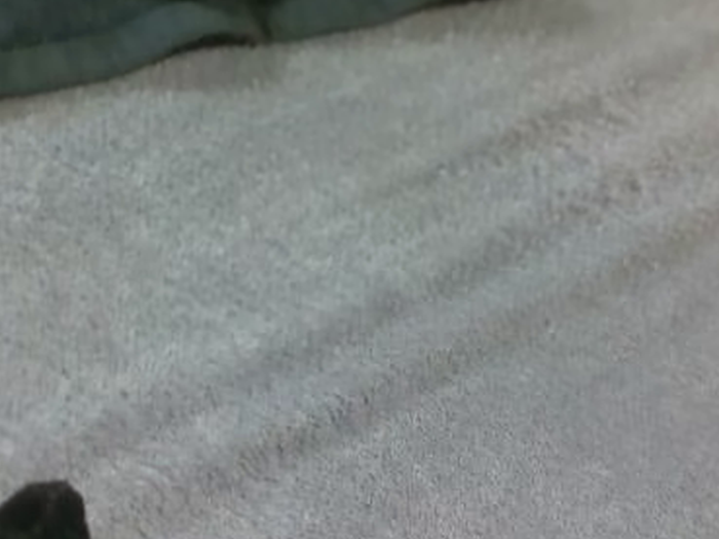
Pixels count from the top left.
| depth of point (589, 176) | 471 millimeters. |
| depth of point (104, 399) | 367 millimeters. |
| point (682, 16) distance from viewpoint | 536 millimeters. |
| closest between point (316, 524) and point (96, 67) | Point (316, 524). |
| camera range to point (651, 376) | 433 millimeters. |
